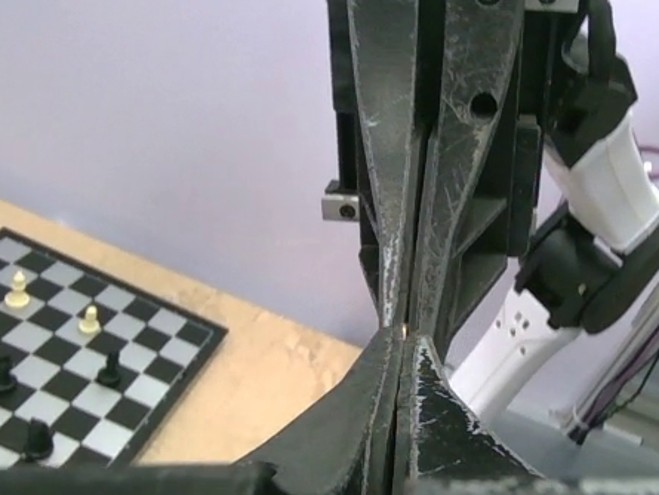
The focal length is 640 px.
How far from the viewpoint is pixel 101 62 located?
86.4 centimetres

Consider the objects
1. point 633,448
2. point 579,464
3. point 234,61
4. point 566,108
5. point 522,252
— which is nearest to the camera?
point 522,252

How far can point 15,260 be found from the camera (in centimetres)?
85.5

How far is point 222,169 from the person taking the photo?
0.89 meters

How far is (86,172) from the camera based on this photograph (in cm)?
95.0

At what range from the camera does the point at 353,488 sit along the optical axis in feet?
0.21

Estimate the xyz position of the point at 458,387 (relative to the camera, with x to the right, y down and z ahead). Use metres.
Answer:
(0.125, 0.135, 0.604)

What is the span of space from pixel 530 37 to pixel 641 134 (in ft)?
1.92

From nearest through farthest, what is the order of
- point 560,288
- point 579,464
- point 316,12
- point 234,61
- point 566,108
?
point 566,108
point 560,288
point 316,12
point 234,61
point 579,464

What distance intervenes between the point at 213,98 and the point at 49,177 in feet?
0.94

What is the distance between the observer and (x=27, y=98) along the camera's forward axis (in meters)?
0.92

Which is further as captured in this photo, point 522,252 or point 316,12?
point 316,12

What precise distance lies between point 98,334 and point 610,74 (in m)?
0.67

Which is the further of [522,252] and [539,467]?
[539,467]

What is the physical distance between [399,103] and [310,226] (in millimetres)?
721

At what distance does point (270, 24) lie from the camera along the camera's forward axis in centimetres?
78.0

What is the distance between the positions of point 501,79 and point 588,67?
0.15m

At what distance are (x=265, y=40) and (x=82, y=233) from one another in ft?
1.32

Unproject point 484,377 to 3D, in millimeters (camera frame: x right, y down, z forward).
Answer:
(146, 121, 582)

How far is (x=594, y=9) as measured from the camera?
295mm

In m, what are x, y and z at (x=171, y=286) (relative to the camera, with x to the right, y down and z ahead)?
(-0.213, 0.054, 0.928)

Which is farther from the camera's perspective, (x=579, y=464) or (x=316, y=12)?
(x=579, y=464)

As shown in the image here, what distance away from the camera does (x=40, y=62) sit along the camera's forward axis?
887mm
